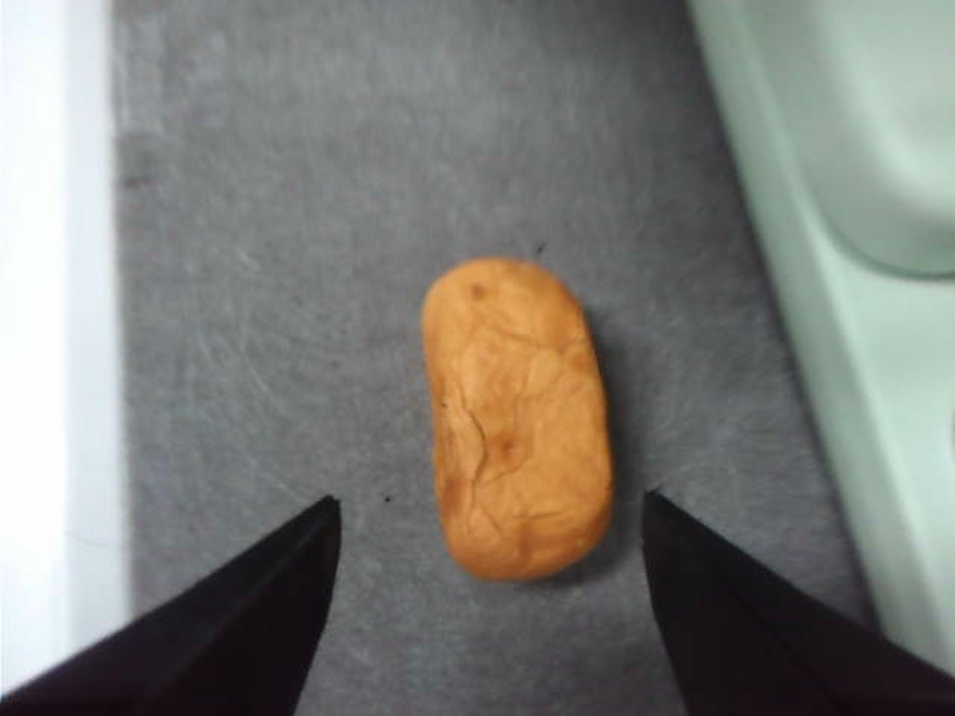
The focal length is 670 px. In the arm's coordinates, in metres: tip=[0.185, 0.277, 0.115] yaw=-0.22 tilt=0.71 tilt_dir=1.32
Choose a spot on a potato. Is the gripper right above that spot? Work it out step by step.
Potato: pixel (518, 422)
Going straight down, the gripper lands at: (486, 537)
Error right in the image ≈ 0.008 m
Error up in the image ≈ 0.028 m
Image right, in the arm's axes = (cos(yaw), sin(yaw)) = (cos(-0.22), sin(-0.22)) = (0.976, -0.218)
Image up, in the arm's axes = (-sin(yaw), cos(yaw)) = (0.218, 0.976)
Move = error right × image right + error up × image up = 0.008 × (0.976, -0.218) + 0.028 × (0.218, 0.976) = (0.014, 0.026) m
Goal = tip + move = (0.185, 0.277) + (0.014, 0.026) = (0.199, 0.303) m
Length of the move = √(0.014² + 0.026²) = 0.030 m
Lined up (within 0.02 m)? 0.030 ≥ 0.02, so no
